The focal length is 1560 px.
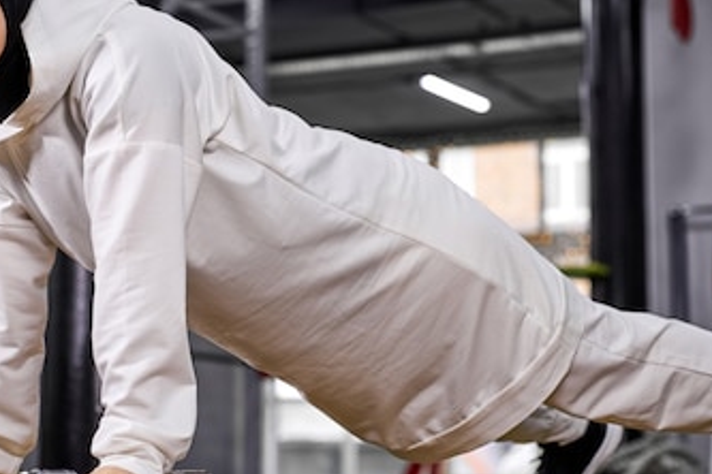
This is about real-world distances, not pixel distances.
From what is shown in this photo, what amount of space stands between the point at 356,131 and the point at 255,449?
21.6 feet

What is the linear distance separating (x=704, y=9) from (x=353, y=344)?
6207 mm

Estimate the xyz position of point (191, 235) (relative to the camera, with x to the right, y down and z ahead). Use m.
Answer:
(-0.19, 0.00, 1.78)

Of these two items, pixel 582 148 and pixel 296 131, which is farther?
pixel 582 148

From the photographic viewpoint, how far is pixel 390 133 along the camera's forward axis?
12886 millimetres

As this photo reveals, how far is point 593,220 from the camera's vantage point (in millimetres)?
6893

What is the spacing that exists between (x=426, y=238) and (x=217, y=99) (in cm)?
31

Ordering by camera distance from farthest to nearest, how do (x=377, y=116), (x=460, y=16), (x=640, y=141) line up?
(x=377, y=116)
(x=460, y=16)
(x=640, y=141)

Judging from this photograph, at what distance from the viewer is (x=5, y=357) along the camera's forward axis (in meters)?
1.91

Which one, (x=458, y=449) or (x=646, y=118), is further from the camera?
(x=646, y=118)

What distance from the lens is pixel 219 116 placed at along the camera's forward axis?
1.77m

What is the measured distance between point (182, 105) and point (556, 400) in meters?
0.64

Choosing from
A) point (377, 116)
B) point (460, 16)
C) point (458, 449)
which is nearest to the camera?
point (458, 449)

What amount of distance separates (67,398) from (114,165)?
217cm

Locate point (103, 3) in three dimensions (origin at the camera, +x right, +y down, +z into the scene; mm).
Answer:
(-292, -271, 1791)

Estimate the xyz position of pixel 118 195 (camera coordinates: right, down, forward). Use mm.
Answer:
(-252, -44, 1651)

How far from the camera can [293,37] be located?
1018cm

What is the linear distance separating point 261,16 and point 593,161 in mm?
1582

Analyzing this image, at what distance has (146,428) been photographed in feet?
5.23

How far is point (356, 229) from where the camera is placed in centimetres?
184

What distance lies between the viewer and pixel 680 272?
7.07 metres

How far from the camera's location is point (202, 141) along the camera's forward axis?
1740mm

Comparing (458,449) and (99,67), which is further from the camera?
(458,449)
